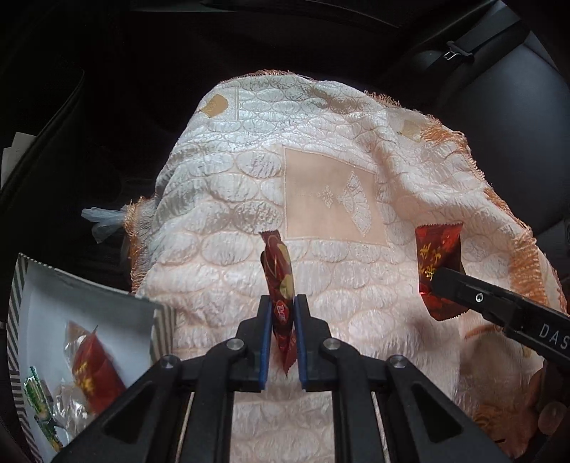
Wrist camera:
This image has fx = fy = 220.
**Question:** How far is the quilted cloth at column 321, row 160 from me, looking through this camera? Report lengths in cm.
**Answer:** 22.6 cm

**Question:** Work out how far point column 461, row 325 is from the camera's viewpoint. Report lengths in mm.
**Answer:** 148 mm

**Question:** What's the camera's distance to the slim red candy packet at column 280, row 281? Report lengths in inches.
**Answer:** 4.5 in

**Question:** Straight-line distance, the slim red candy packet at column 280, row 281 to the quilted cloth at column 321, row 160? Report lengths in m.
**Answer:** 0.164 m

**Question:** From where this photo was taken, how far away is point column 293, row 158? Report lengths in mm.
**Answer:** 214 mm

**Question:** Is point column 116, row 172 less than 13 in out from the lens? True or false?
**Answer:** false

